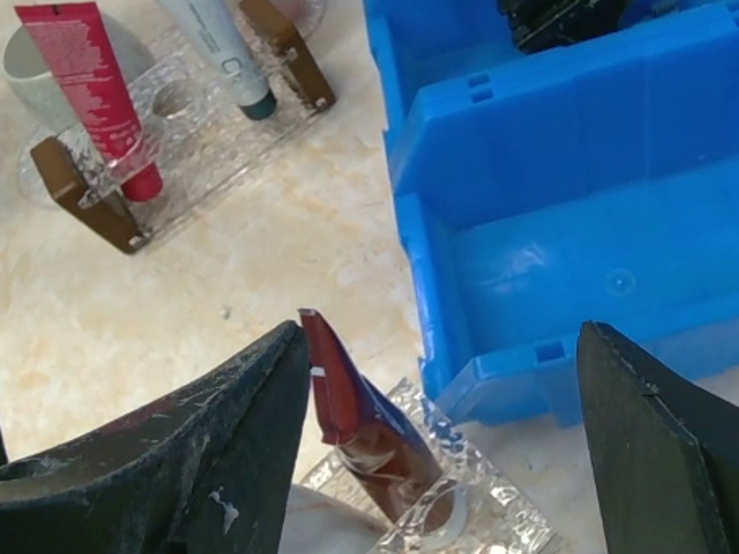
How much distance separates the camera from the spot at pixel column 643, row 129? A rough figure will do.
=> 37 centimetres
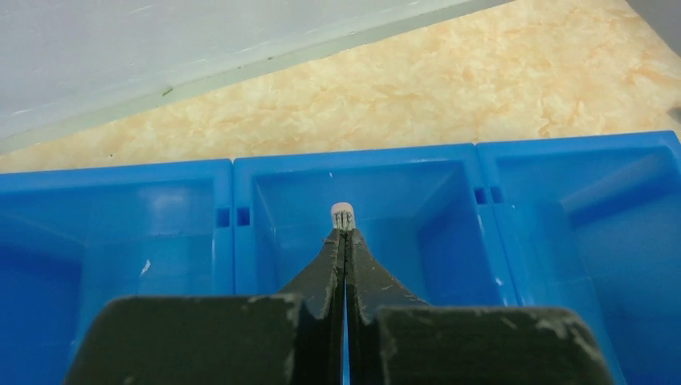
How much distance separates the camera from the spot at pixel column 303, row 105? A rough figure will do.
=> 35 centimetres
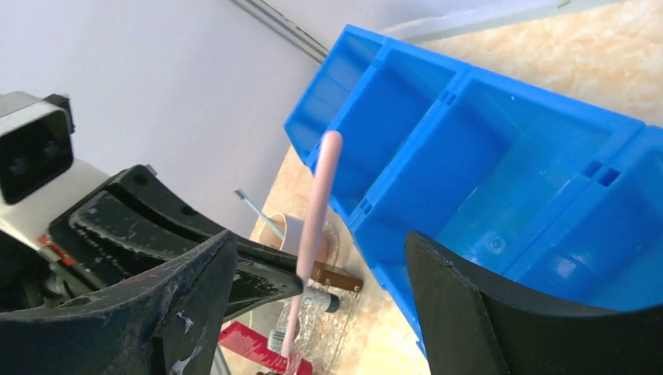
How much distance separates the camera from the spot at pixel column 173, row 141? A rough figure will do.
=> 73 centimetres
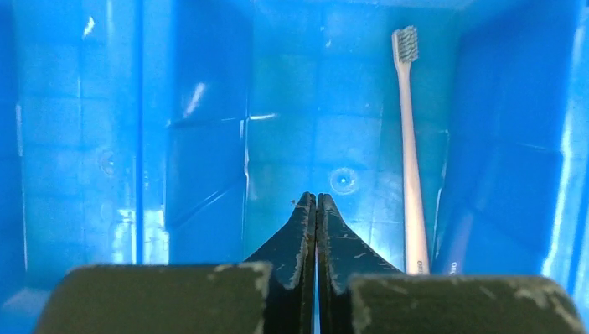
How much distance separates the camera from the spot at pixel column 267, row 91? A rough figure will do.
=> 23 centimetres
